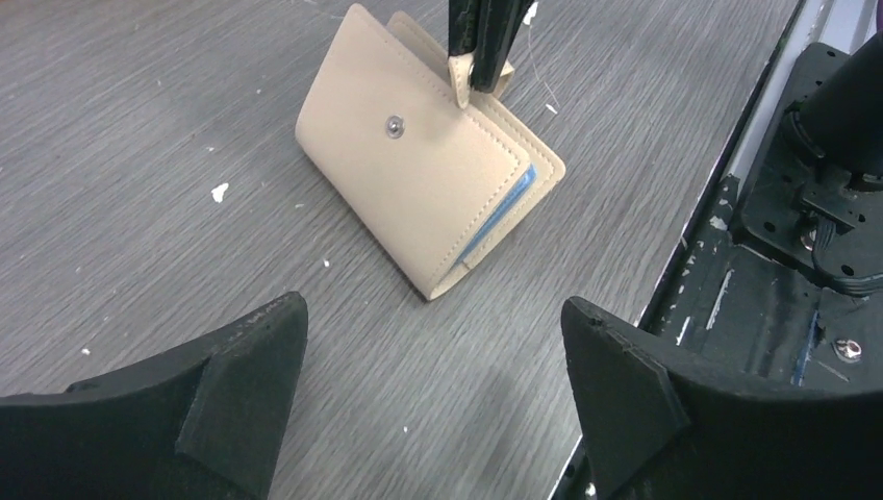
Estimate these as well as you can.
### Where does the blue credit card near [499, 214] sit, left or right, with respect to the gripper?
right

### fingertips to the black base rail near [775, 261] under 90 mm? Return a boolean.
false

### How far does the arm still need to advance before the fingertips are even with the blue credit card near [499, 214] (mm)?
37 mm

